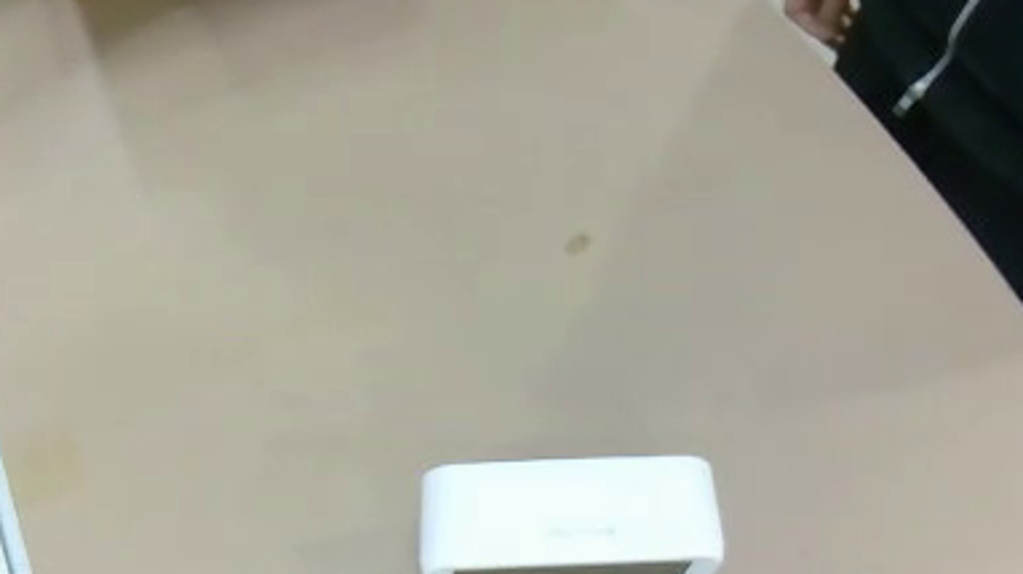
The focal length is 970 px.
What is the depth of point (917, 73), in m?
0.66
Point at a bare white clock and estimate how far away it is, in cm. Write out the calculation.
Location: (570, 529)
Edges: (421, 535), (723, 523)
Apparent size = √((723 − 421)² + (535 − 523)²) = 302 px
Physical size ≈ 13.3 cm
Depth = focal length × physical size ÷ apparent size = 970 × 13.3 ÷ 302 = 42.7 cm
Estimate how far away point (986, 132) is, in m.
0.62
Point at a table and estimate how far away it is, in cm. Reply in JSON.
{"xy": [279, 233], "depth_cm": 57.4}
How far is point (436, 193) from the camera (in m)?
0.58
